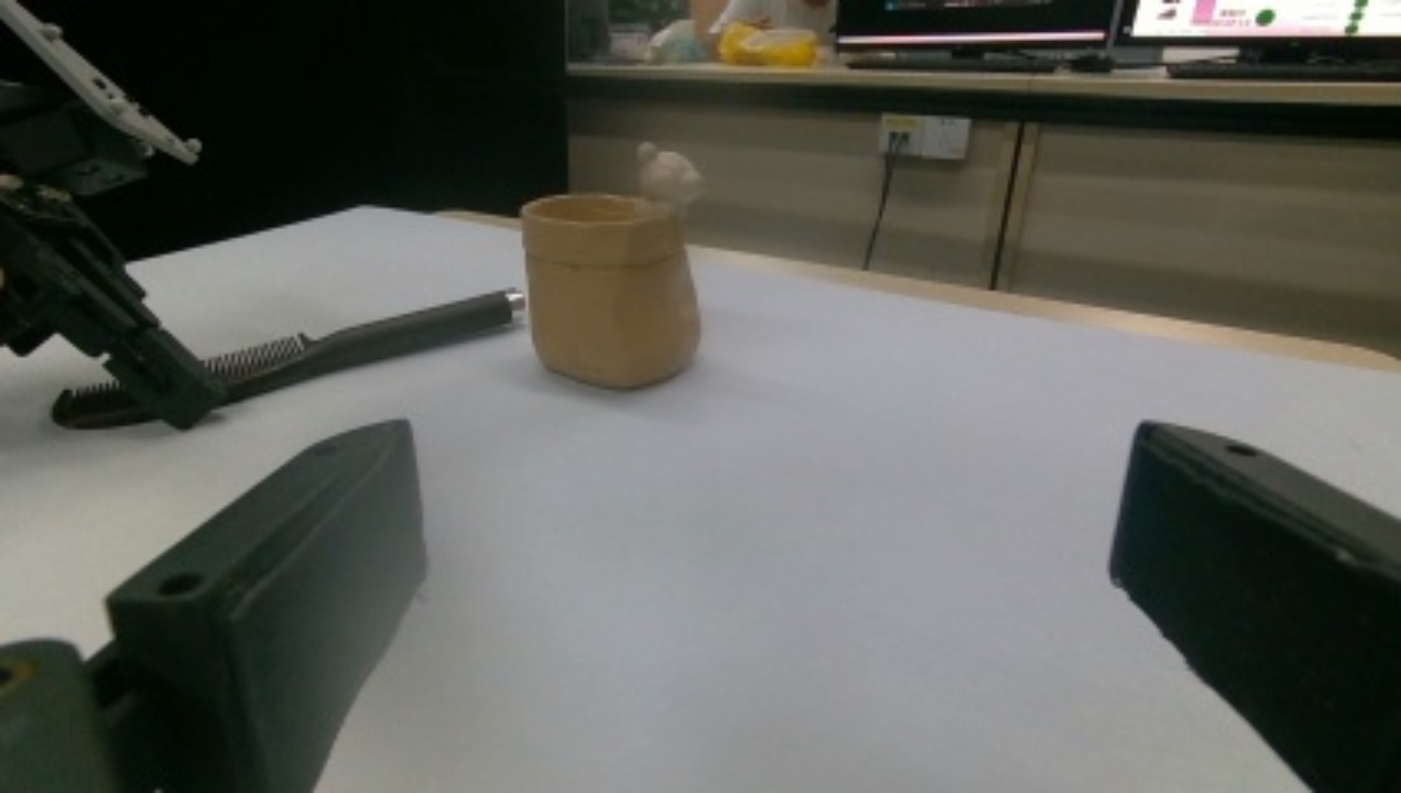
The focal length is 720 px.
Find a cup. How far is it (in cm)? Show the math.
Pixel: (616, 312)
Endpoints: (531, 297), (692, 284)
Span in pixels = sqrt((692 - 531)**2 + (297 - 284)**2) = 162 px
True span ~ 7.6 cm
Distance from the camera = focal length * true span / span in pixels = 720 * 7.6 / 162 = 33.8 cm
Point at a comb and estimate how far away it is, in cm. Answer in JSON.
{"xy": [256, 371], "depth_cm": 33.9}
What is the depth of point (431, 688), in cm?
18.8
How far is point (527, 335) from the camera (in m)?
0.399
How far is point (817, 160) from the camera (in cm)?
153.5
